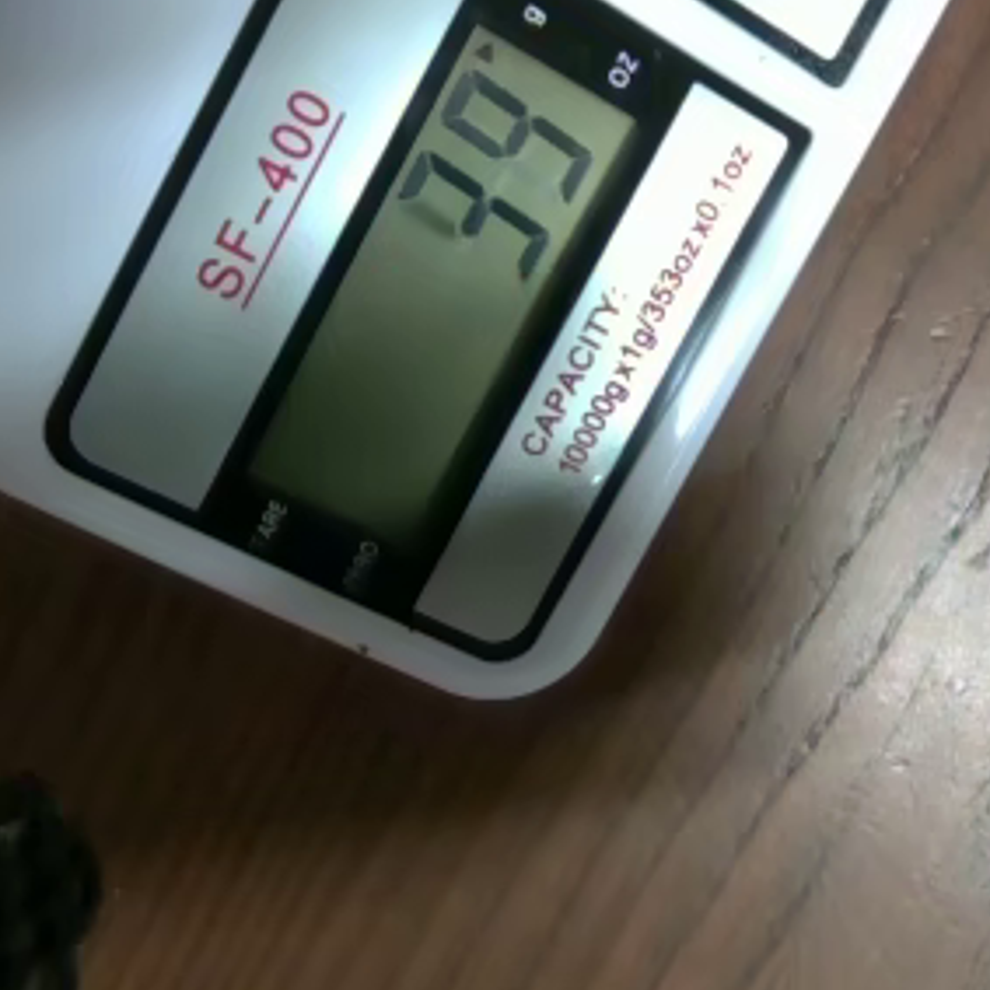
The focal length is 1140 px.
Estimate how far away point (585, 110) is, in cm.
12.0
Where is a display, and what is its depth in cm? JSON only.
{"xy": [519, 145], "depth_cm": 11.9}
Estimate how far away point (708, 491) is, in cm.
14.4
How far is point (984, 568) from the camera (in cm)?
14.9
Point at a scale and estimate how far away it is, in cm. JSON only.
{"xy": [285, 229], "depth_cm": 11.6}
